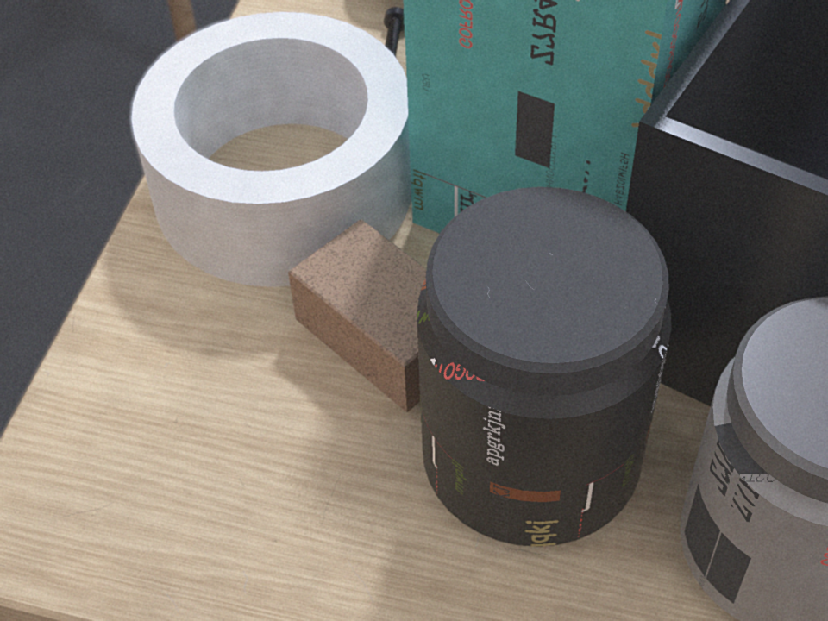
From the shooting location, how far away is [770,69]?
1.632ft

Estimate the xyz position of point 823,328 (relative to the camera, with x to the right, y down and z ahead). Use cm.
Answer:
(11.6, 0.5, 36.5)

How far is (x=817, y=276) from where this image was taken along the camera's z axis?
38.9 cm

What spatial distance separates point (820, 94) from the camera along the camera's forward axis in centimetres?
56.0

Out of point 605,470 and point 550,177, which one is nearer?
point 605,470

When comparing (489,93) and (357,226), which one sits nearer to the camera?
(489,93)

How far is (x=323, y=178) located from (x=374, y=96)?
48 mm

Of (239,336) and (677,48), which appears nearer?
(677,48)

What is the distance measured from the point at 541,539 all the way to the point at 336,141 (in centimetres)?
21.3

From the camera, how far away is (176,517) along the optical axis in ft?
1.451

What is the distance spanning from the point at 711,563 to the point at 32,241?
1301 mm

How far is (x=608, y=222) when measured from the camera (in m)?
0.383

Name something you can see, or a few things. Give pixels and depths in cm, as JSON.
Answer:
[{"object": "bolt", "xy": [393, 28], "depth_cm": 58.7}, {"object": "box", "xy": [365, 307], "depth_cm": 45.8}]

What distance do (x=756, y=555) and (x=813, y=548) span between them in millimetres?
21

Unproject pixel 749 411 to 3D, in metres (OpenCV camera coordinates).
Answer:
(0.091, 0.028, 0.349)

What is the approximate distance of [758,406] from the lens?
34.9 centimetres

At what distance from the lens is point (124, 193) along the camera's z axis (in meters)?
1.609

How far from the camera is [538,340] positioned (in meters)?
0.357
